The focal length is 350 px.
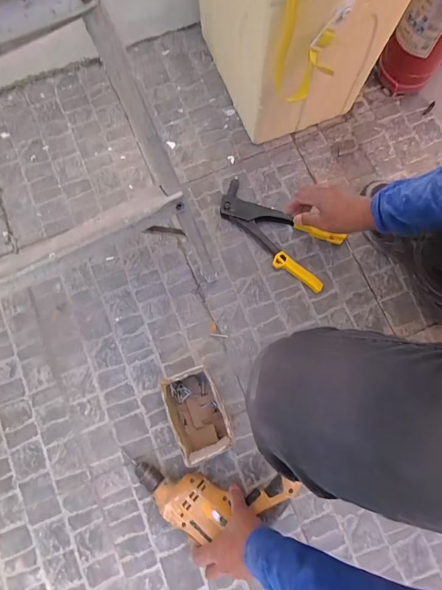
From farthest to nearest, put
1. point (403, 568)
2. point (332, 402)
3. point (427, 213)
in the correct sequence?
1. point (403, 568)
2. point (427, 213)
3. point (332, 402)

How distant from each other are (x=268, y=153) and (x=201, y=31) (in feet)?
1.065

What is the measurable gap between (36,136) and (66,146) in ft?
0.221

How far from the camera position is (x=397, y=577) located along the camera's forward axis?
57.5 cm

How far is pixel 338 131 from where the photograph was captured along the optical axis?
0.737 m

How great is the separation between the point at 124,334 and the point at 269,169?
437 millimetres

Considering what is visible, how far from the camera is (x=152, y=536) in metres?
0.592

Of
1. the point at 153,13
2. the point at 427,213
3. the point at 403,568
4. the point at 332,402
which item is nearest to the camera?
the point at 332,402

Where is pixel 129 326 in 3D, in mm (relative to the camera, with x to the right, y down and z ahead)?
(-170, 59, 659)

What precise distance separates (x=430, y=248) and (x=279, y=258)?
0.248 meters

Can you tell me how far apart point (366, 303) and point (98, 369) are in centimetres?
51.7

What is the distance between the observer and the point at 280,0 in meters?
0.418

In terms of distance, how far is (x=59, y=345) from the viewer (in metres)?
0.648

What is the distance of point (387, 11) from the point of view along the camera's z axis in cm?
50.9

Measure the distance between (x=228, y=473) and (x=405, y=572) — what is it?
32.8 cm

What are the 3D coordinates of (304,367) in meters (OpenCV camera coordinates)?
(0.079, 0.068, 0.332)

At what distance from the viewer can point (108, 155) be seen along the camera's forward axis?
728mm

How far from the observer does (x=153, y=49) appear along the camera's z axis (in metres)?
0.765

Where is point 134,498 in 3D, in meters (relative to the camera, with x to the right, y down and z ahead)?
(-0.148, 0.348, 0.601)

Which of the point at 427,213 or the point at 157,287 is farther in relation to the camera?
the point at 157,287

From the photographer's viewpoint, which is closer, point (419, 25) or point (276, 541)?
point (276, 541)

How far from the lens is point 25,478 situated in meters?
0.607
